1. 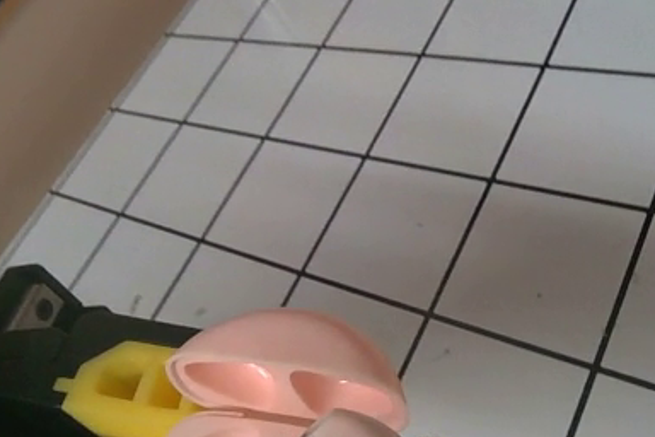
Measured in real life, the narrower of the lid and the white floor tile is the lid.
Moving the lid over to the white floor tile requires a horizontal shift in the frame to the right.
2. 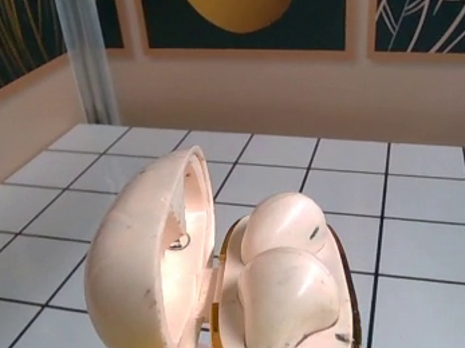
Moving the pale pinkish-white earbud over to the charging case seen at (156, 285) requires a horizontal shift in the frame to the left.
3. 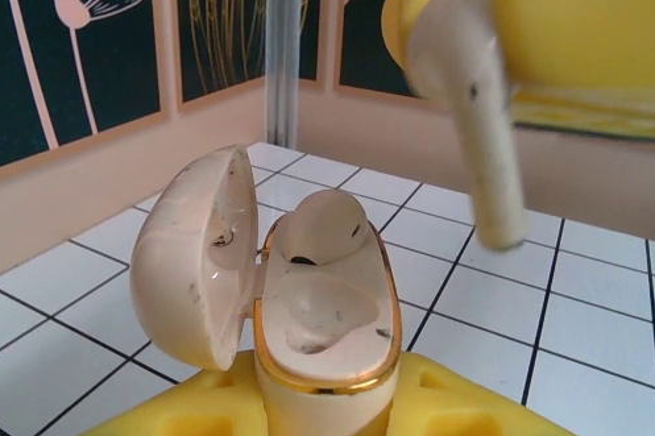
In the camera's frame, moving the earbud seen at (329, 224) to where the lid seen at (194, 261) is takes 1.8 cm to the left, 0.3 cm down and 2.6 cm back.
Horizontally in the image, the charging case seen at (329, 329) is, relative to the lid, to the right.
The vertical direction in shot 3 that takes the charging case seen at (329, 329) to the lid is up.
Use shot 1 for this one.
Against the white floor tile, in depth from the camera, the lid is closer.
